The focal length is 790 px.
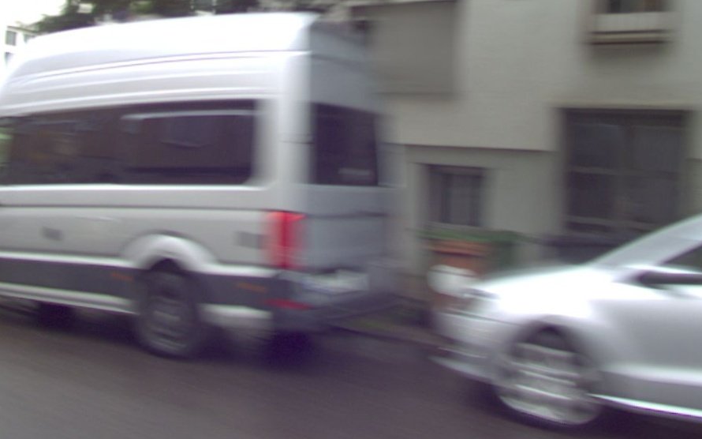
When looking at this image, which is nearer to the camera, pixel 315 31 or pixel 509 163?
pixel 315 31

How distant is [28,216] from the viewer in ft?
23.7

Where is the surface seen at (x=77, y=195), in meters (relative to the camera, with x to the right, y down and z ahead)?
(-2.49, -0.21, 6.95)

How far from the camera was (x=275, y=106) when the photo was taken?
5995 millimetres

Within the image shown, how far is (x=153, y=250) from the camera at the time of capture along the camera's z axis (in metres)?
6.43

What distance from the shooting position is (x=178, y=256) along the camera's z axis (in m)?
6.28

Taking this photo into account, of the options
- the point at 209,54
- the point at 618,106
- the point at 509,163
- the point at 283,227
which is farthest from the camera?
the point at 509,163

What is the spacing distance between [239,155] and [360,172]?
1037 millimetres

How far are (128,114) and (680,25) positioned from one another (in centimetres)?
754

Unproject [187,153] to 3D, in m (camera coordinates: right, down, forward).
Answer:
(-1.36, -0.53, 6.41)

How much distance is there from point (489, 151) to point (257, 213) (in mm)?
6681

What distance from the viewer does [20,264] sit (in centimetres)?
726

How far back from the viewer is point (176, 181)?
21.2 feet

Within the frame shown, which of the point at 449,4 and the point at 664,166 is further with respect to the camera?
the point at 449,4

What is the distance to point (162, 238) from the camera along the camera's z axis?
253 inches

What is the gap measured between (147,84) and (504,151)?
21.7ft

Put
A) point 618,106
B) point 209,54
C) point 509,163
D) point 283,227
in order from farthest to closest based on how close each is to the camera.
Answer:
point 509,163 → point 618,106 → point 209,54 → point 283,227

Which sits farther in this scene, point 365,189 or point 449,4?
point 449,4

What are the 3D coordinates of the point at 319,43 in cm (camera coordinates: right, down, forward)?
(-26, -136, 620)

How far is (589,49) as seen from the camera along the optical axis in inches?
444

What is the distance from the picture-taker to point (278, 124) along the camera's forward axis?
598 centimetres

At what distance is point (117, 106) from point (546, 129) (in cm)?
684

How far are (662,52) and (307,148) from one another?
681 cm
